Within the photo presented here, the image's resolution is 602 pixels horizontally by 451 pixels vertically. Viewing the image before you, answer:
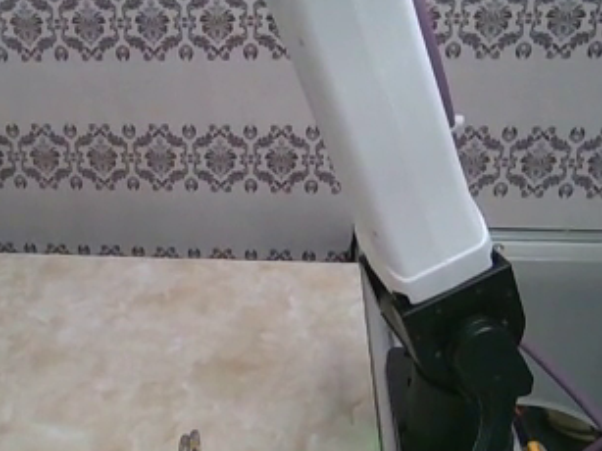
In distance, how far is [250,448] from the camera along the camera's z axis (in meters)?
0.50

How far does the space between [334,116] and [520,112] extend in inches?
16.86

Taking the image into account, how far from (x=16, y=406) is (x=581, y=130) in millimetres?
549

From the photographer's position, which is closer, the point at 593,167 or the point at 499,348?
the point at 499,348

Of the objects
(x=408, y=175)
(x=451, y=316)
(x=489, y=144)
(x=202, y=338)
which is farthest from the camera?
(x=489, y=144)

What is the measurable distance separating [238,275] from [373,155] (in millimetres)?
355

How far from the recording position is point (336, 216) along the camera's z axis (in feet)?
2.58

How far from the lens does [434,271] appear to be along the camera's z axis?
40.3 cm

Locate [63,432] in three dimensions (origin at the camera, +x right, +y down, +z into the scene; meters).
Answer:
(-0.161, 0.141, 0.503)

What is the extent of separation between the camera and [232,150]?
75.6 cm

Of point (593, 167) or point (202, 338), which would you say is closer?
point (202, 338)

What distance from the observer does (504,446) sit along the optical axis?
0.47 m

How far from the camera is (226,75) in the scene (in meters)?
0.72

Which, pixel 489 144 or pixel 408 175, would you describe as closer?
pixel 408 175

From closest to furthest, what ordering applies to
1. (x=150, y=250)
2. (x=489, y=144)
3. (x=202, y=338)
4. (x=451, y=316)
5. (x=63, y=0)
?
(x=451, y=316), (x=202, y=338), (x=63, y=0), (x=489, y=144), (x=150, y=250)

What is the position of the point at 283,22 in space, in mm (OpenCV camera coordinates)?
(-8, -87, 340)

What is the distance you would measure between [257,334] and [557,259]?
0.30m

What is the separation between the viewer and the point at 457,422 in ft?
1.51

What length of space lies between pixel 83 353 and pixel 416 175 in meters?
0.33

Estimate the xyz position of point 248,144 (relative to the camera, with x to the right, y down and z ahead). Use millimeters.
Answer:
(-52, -78, 753)

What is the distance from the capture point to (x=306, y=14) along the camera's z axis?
1.076 ft

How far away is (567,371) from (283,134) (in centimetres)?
32.7

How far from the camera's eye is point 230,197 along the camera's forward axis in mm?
777
